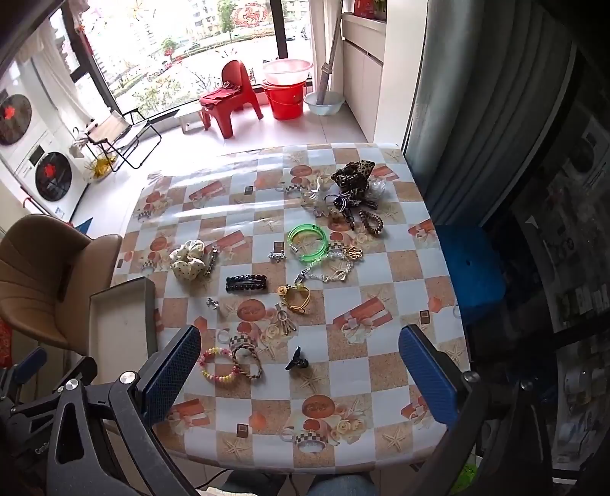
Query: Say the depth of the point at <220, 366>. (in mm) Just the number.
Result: 368
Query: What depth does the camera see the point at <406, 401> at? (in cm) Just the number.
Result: 31.1
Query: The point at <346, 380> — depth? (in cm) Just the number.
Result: 34.3
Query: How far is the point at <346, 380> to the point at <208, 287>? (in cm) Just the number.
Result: 30.8
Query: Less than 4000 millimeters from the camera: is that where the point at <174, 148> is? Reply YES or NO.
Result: YES.
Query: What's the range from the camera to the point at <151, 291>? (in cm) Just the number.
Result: 43.0
